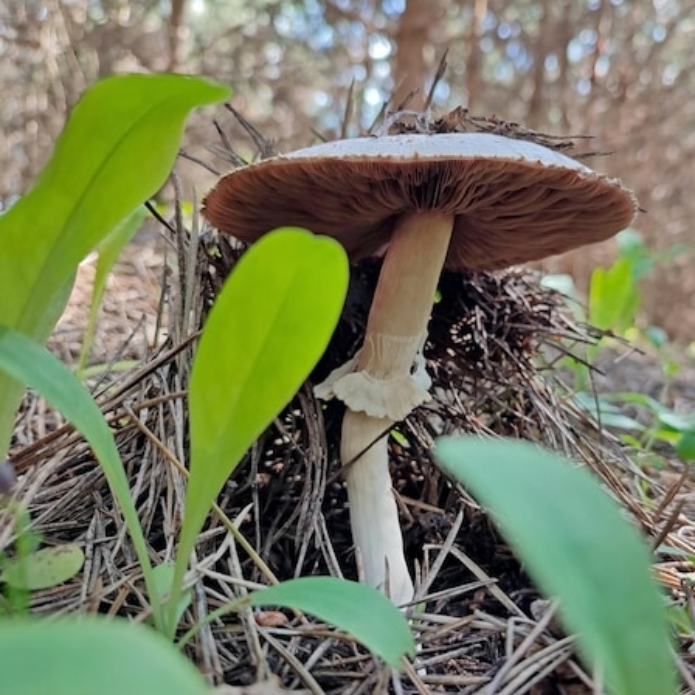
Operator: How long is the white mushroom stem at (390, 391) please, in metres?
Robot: approximately 0.091 metres
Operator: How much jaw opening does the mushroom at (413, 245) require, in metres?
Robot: approximately 0.099 metres
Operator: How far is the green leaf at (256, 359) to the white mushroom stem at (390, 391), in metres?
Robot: approximately 0.070 metres
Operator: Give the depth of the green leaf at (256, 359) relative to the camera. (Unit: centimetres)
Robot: approximately 17.3 centimetres
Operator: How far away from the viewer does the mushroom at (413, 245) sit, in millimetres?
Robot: approximately 245 millimetres
